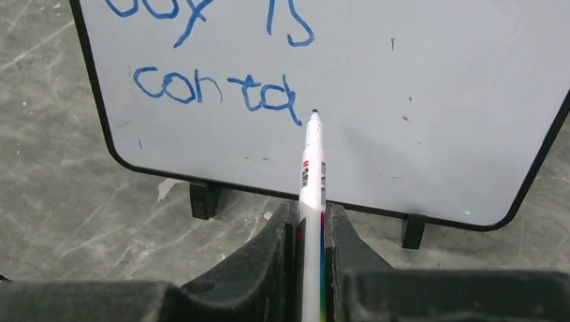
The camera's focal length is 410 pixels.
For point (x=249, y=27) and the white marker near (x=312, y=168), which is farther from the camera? Point (x=249, y=27).
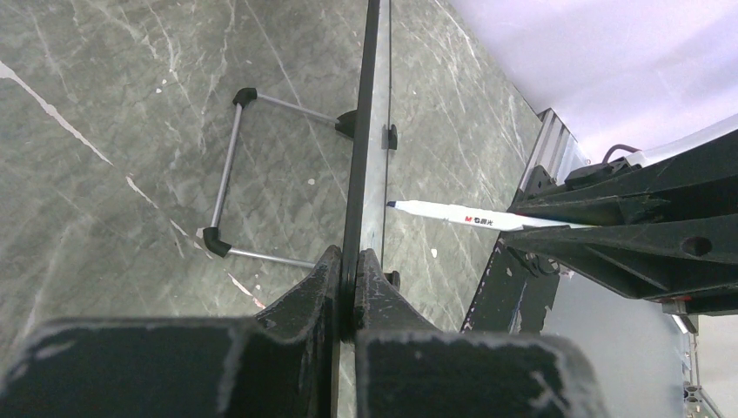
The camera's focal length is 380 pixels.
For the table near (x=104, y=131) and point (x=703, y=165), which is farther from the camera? The table near (x=104, y=131).
